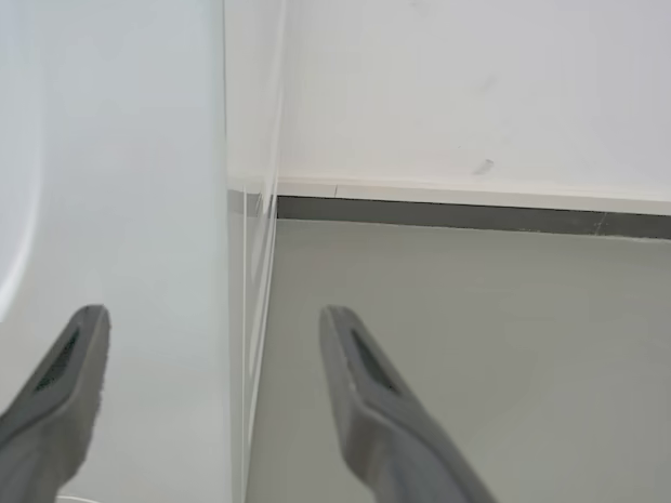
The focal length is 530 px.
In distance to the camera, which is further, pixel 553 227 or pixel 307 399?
pixel 553 227

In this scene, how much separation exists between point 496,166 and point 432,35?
0.224 metres

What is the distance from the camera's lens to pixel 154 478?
0.325 m

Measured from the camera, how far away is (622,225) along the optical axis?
94.1 cm

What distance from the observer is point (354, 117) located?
0.831m

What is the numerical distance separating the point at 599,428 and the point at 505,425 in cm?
9.8

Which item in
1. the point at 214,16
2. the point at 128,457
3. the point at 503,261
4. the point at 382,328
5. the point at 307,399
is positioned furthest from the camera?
the point at 503,261

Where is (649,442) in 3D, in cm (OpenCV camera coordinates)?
(32.7, 20.4, 63.1)

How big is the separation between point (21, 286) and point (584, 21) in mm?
769

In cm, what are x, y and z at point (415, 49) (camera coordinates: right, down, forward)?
(10.1, -27.2, 77.9)

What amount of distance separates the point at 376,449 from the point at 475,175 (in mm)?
842

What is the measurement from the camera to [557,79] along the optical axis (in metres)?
0.810

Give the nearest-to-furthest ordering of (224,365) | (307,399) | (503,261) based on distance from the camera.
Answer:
1. (224,365)
2. (307,399)
3. (503,261)

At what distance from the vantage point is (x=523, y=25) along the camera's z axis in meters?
0.768

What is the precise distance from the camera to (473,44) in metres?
0.778

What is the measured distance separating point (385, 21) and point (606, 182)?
41.4 cm

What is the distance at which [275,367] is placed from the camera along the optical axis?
656mm

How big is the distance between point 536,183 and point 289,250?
15.01 inches

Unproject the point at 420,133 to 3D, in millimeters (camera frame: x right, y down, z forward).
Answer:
(118, -173, 848)

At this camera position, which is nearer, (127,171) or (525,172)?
(127,171)

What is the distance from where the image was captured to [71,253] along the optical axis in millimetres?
211

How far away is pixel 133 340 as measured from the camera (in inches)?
9.61

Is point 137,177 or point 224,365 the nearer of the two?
point 137,177
